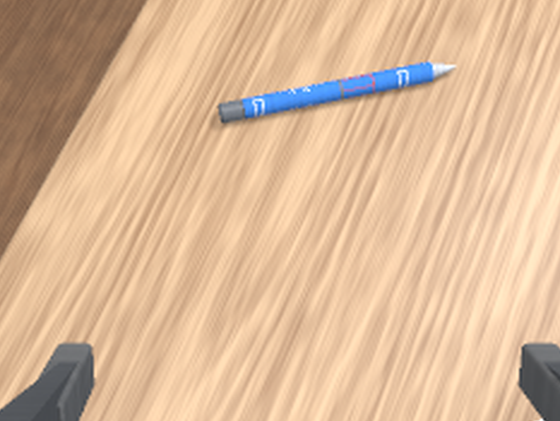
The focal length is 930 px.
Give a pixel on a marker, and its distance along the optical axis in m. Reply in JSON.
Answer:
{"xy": [330, 92], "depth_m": 0.522}

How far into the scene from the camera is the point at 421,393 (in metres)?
0.459

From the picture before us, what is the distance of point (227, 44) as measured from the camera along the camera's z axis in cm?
54.6

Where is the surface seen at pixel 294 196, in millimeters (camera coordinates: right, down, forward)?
(8, -7, 505)

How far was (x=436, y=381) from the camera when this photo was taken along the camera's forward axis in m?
0.462

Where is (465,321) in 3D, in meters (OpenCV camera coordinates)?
(0.095, 0.057, 0.476)

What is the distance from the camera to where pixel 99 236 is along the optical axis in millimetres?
491

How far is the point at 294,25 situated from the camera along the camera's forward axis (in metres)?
0.553

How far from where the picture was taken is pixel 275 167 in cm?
51.2

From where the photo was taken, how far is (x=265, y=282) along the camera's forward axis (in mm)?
482

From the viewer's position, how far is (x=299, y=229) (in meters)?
0.496
